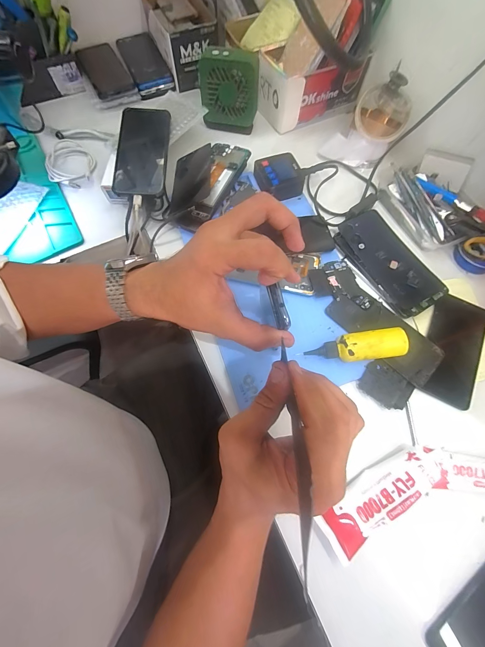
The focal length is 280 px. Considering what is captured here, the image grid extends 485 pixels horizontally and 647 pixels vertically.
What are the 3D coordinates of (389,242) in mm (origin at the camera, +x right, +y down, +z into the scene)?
(227, -125, 429)

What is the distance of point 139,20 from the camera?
0.652 meters

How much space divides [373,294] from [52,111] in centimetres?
70.7

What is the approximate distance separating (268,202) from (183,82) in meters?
0.540

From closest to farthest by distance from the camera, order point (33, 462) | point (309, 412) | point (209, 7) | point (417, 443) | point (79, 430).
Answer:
point (309, 412), point (33, 462), point (79, 430), point (417, 443), point (209, 7)

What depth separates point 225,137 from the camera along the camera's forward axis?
0.537m

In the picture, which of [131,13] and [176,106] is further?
[131,13]

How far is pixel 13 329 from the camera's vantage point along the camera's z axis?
0.950 feet

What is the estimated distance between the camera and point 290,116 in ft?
1.673

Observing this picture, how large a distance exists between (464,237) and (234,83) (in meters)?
0.447

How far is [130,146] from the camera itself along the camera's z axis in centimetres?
64.3

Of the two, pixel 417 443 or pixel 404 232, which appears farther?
pixel 404 232

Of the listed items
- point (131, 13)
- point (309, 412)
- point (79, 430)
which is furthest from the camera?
point (131, 13)

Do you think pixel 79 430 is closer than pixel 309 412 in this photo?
No

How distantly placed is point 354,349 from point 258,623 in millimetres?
528

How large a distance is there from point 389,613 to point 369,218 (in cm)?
50.7

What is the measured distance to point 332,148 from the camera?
19.53 inches

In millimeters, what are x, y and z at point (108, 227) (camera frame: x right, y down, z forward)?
(-221, -159, 459)

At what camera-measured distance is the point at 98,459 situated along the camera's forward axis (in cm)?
29.5

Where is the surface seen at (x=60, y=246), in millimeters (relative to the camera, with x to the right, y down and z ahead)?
(-284, -121, 434)

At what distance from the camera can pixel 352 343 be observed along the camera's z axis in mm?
345

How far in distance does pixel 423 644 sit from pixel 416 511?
11.8 centimetres

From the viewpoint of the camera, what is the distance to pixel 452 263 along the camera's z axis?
43.9cm
